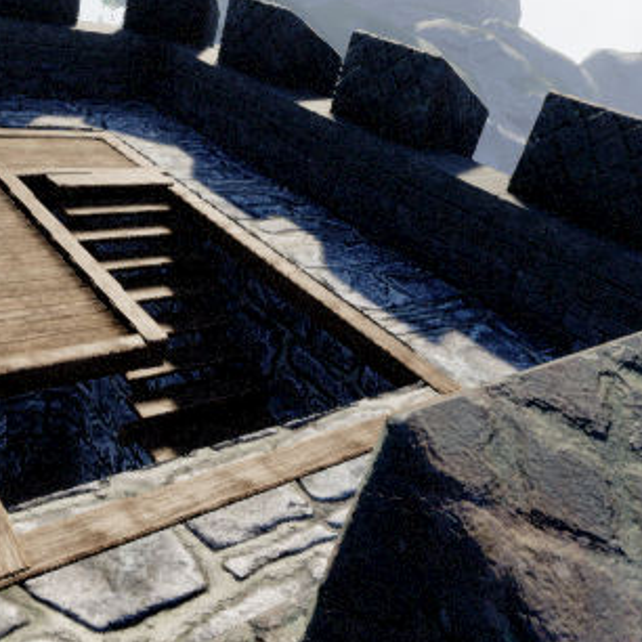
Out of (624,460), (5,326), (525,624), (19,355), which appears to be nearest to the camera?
(525,624)

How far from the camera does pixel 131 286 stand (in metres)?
6.53

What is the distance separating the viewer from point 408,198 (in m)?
7.31

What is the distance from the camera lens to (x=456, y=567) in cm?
98

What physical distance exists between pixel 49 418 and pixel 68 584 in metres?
8.76

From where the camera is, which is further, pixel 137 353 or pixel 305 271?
pixel 305 271

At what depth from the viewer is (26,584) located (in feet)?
9.11

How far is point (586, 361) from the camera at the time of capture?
1.38 meters

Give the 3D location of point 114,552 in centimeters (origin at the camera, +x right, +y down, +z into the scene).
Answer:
(-97, 106, 306)

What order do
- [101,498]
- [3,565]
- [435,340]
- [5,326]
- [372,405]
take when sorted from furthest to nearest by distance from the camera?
1. [435,340]
2. [372,405]
3. [5,326]
4. [101,498]
5. [3,565]

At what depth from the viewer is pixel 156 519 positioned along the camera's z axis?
327 centimetres

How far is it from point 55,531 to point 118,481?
482mm

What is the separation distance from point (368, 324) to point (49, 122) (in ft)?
17.9

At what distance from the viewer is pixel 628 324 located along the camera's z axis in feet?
19.7

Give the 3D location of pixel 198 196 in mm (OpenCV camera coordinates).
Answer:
(-1429, -1454, 7511)

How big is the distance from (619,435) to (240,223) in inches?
239

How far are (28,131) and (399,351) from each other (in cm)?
543

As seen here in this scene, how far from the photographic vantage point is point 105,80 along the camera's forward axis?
9968mm

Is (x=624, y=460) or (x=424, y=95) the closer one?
(x=624, y=460)

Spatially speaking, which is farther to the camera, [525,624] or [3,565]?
[3,565]

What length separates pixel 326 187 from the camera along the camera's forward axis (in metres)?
8.12

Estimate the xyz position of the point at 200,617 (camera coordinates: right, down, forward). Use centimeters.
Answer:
(-54, 127, 294)

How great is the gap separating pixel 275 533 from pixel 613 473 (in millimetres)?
2535
